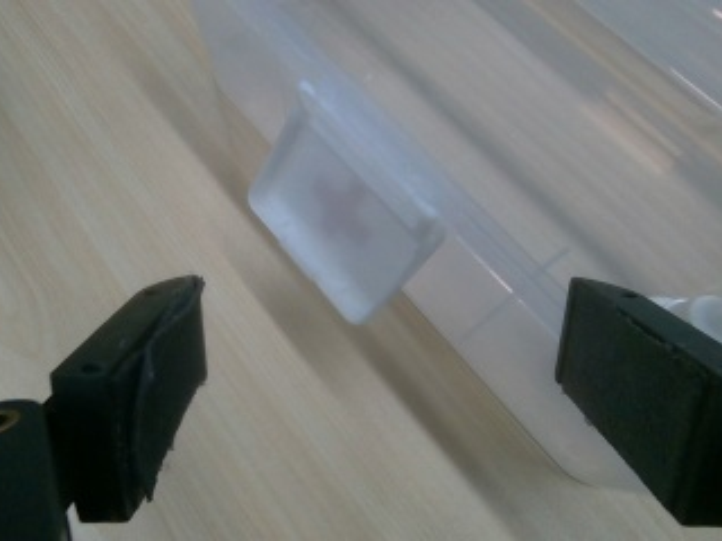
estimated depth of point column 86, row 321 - 22 centimeters
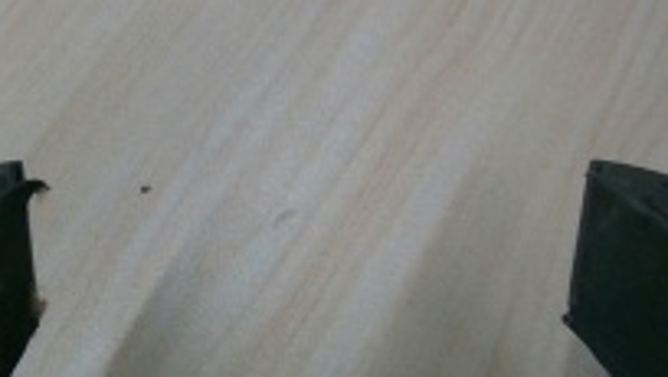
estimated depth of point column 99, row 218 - 13 centimeters
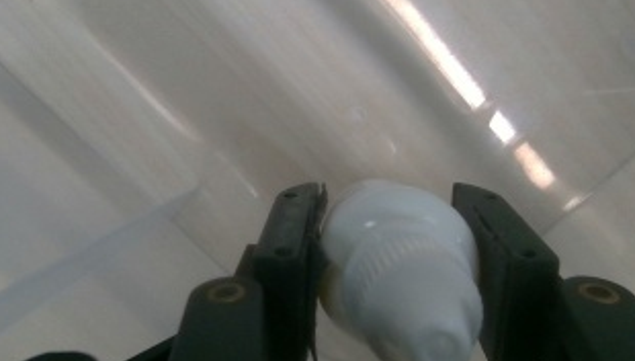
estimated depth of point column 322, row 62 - 14 centimeters
